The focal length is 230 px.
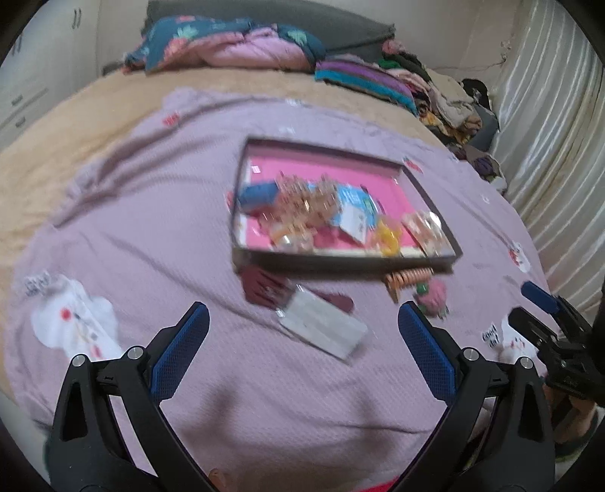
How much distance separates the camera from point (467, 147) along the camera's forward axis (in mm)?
1386

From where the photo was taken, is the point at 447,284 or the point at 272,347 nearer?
the point at 272,347

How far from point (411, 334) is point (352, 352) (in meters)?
0.12

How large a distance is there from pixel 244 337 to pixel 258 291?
0.04m

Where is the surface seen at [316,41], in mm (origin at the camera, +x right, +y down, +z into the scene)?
(78, -1105, 930)

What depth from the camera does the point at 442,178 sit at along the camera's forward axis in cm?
50.6

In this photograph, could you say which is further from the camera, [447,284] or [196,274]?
[447,284]

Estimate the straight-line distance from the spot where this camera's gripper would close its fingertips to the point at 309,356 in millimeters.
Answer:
89

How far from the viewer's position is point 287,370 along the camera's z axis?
0.581 feet

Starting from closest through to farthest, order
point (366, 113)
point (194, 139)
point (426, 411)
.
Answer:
point (426, 411)
point (194, 139)
point (366, 113)

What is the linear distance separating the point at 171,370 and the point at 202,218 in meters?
0.21

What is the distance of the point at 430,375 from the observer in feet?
0.23

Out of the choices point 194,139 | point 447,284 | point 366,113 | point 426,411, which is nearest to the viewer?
point 426,411

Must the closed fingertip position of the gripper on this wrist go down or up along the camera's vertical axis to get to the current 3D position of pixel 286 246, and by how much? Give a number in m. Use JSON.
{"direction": "up", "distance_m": 0.030}

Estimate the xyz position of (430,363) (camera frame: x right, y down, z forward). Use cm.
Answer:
(5.0, 4.8, 7.2)

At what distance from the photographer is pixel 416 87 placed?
1264mm

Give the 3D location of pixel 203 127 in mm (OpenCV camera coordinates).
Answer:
(-191, -221, 384)

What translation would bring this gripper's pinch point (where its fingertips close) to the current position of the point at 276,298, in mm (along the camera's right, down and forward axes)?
(-23, 17, 77)

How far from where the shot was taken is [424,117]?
139.5cm

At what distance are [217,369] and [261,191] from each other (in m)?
0.20

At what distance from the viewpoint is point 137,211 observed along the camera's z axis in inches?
9.42

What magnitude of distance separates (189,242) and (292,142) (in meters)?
0.23

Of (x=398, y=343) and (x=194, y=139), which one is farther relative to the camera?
(x=194, y=139)

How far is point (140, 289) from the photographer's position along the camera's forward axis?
0.18m

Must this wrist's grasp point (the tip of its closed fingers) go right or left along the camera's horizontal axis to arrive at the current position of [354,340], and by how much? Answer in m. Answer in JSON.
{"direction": "right", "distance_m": 0.046}

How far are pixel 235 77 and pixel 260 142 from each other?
72.4 centimetres

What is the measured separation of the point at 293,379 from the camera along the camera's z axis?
0.17m
